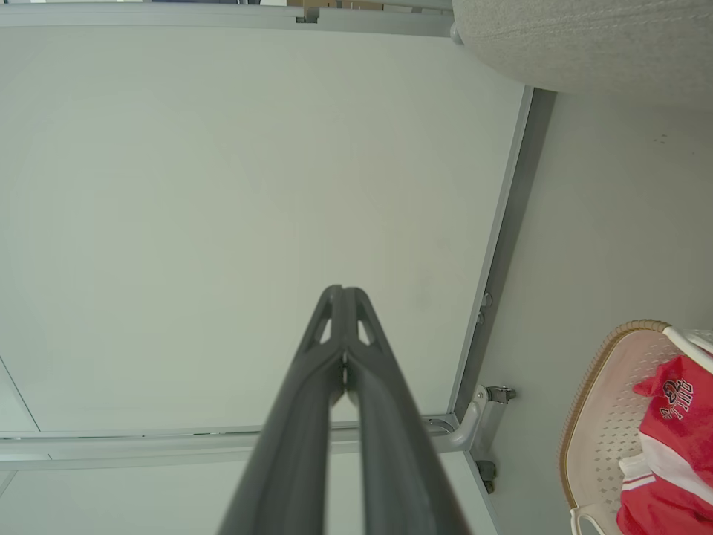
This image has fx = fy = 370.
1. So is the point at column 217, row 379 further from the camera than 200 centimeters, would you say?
No
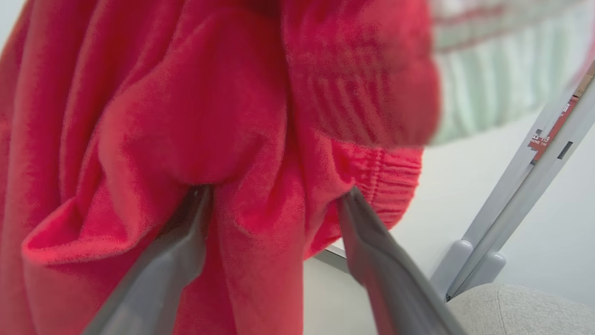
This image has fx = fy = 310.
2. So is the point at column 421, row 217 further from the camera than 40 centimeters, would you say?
Yes
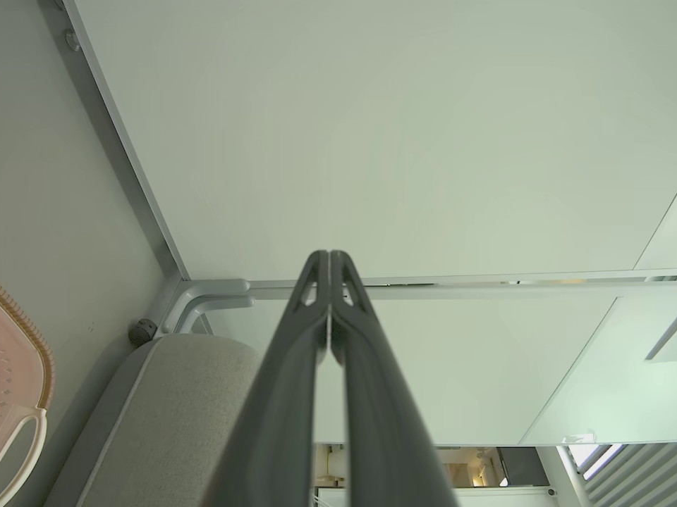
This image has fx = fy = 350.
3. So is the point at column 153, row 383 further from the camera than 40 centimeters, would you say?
Yes
